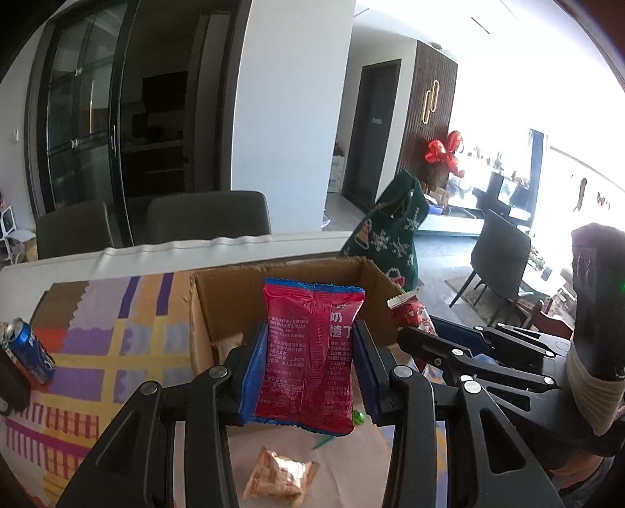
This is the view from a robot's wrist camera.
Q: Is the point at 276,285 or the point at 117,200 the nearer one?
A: point at 276,285
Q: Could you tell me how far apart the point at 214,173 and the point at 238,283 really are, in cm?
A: 124.2
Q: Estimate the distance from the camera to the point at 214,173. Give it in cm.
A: 127.4
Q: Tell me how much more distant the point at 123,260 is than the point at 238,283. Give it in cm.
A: 20.9
